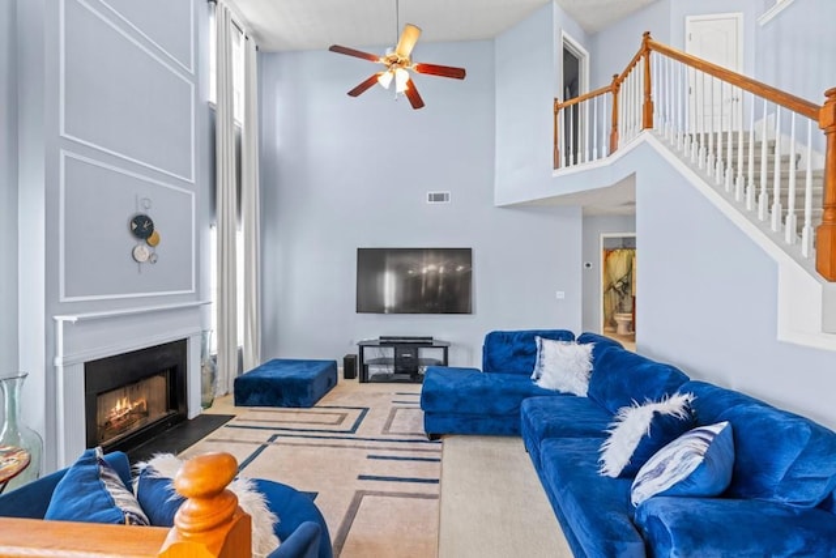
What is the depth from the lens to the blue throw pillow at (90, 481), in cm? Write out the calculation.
Edges: (44, 517), (148, 518)
Physical size parallel to the image plane ~ 27.6 cm
Size in the image = sqrt((148 - 44)**2 + (518 - 517)**2) = 104 px
Focal length ~ 420 px
Depth = focal length * physical size / size in the image = 420 * 27.6 / 104 = 111.5 cm
